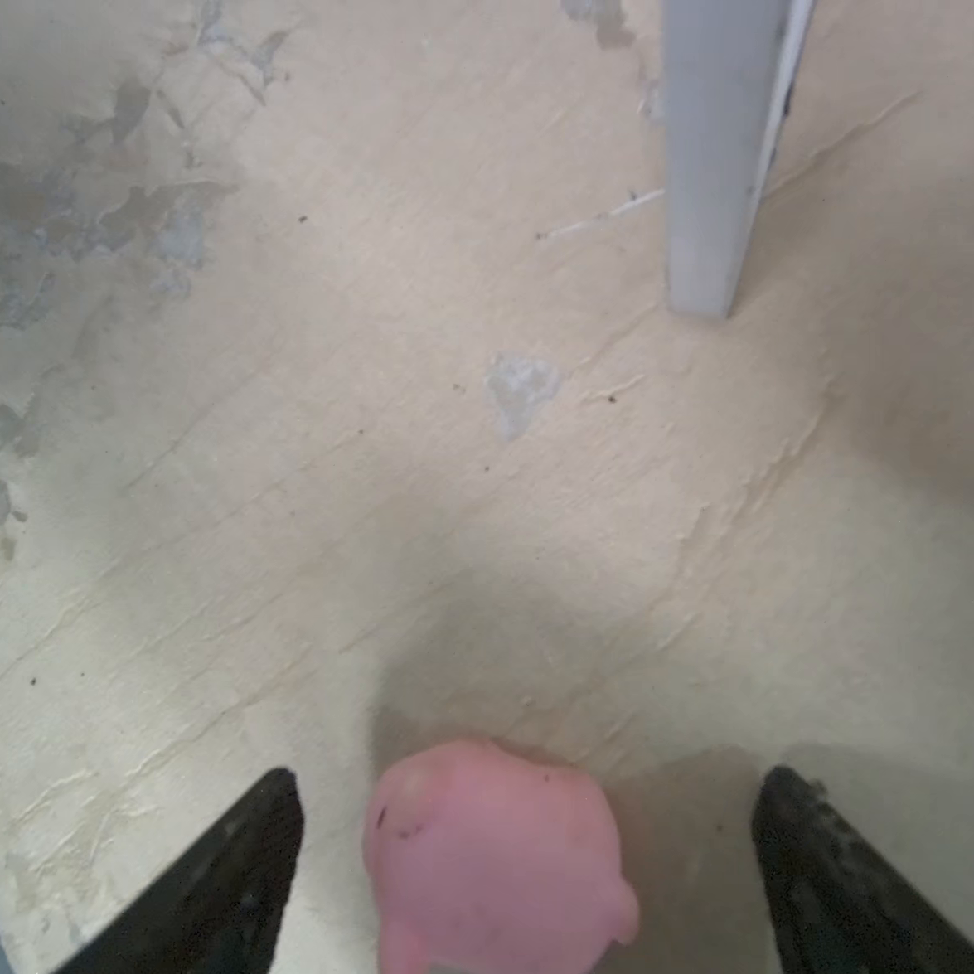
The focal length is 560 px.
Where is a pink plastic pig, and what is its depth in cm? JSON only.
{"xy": [491, 844], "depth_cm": 8.6}
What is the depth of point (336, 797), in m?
0.12
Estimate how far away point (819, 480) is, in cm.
10.4
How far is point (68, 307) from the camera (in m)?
0.16
